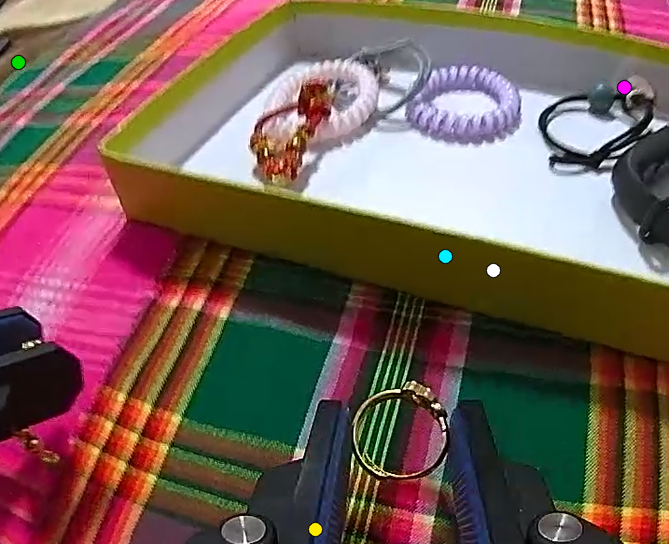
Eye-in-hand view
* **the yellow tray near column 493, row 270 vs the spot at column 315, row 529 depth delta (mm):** 71
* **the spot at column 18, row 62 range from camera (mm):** 555
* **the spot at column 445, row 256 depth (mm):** 158
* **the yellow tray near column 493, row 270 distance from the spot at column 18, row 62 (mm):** 620
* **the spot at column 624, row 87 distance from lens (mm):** 228
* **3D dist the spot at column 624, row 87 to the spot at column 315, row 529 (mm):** 234
